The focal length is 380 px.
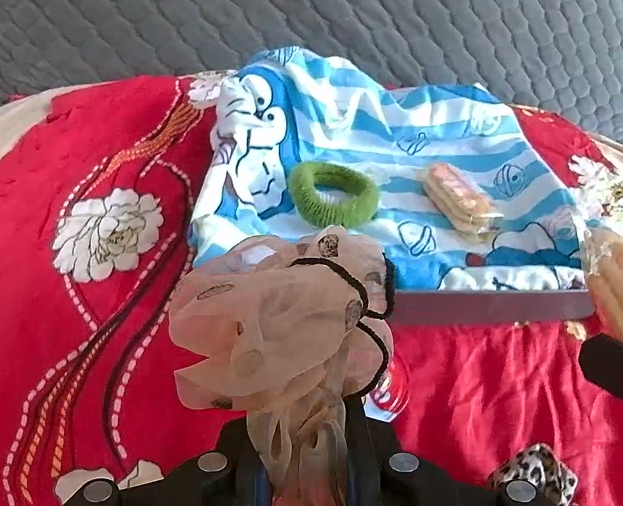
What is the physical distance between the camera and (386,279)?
0.338ft

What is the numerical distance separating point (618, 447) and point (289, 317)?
0.249 meters

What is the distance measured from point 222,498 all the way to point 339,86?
0.342 meters

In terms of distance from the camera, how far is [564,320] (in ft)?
0.802

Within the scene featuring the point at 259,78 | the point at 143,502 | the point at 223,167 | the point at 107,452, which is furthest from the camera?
the point at 259,78

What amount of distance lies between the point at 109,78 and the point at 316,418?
617 millimetres

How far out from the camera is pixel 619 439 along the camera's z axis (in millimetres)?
169

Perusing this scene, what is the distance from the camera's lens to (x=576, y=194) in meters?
0.362

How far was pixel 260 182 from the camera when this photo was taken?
0.994 feet

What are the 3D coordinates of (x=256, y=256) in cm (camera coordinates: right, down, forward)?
(-1.6, 0.1, 10.8)

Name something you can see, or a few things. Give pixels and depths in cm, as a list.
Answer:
- sheer beige scrunchie (276,312): 8.9 cm

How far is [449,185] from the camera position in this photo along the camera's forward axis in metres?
0.295

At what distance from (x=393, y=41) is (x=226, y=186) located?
45.6 cm

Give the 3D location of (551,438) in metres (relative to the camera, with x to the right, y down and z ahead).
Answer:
(0.147, 0.108, 0.176)

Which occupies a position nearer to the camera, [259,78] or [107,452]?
[107,452]

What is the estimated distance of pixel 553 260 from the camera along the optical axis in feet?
0.860

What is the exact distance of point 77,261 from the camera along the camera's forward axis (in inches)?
9.03

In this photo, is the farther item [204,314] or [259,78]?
[259,78]
